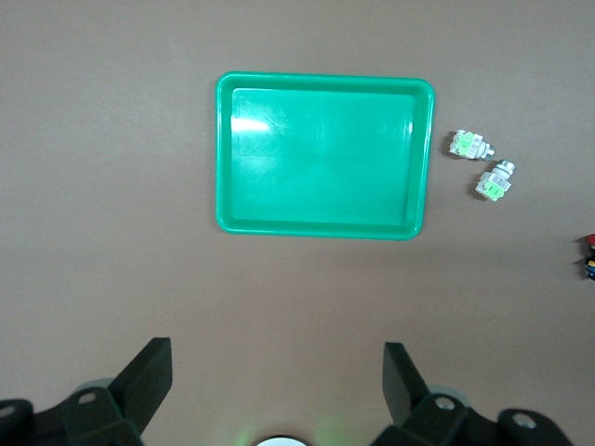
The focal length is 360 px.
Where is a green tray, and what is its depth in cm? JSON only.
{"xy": [323, 155], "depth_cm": 59.2}
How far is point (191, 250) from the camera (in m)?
0.624
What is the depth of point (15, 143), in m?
0.588
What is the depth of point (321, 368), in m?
0.668
